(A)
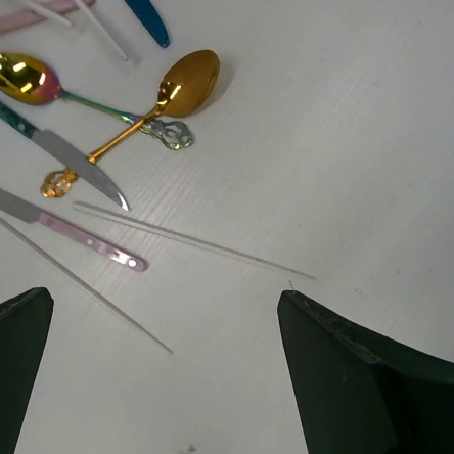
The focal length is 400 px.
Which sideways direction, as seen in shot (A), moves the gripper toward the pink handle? Left
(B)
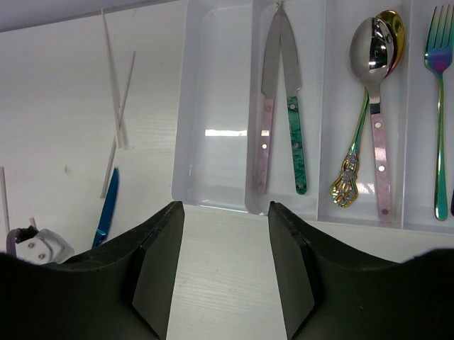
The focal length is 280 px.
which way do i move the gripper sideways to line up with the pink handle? Right
